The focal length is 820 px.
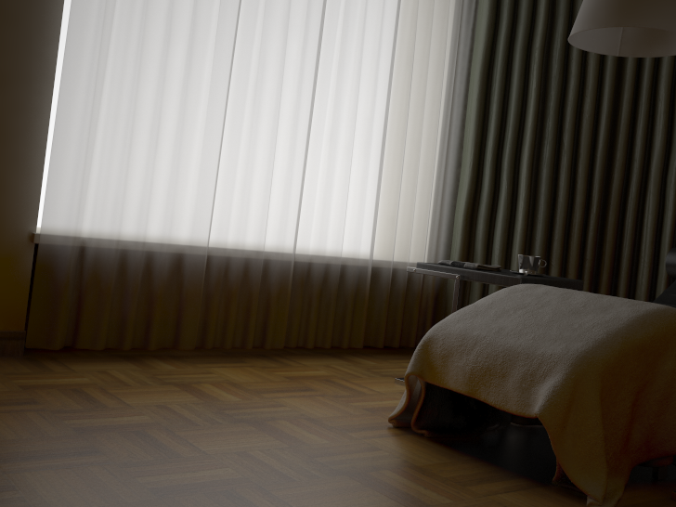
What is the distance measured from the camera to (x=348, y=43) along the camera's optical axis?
12.8 ft

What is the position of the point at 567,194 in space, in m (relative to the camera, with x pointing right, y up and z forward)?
(1.20, 0.31, 4.25)

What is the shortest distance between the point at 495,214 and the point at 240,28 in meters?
1.69

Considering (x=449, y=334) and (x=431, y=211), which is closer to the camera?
(x=449, y=334)

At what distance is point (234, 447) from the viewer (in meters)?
2.33

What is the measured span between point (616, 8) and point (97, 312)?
225 cm

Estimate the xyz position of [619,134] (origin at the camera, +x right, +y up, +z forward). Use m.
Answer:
(1.48, 0.63, 4.25)

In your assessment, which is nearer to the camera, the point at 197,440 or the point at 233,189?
the point at 197,440

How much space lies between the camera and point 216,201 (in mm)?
3600

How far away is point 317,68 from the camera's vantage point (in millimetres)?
3792

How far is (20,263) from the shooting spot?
10.5 ft

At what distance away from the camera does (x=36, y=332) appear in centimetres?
318

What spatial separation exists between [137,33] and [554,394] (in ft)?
7.07

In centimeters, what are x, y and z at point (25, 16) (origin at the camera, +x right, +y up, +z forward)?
(-119, 90, 309)

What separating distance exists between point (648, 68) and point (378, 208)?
1606mm

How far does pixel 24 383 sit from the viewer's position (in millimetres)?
2788

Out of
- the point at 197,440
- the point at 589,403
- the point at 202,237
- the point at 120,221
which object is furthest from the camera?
the point at 202,237

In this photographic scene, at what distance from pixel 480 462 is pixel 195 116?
1.89 metres

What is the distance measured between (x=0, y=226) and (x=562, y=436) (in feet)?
7.13

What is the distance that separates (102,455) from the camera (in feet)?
6.99

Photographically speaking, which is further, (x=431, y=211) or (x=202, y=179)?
(x=431, y=211)

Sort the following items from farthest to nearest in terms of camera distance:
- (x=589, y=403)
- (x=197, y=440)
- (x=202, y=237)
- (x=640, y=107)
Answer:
(x=640, y=107), (x=202, y=237), (x=197, y=440), (x=589, y=403)

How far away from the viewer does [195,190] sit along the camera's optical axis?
3509 millimetres
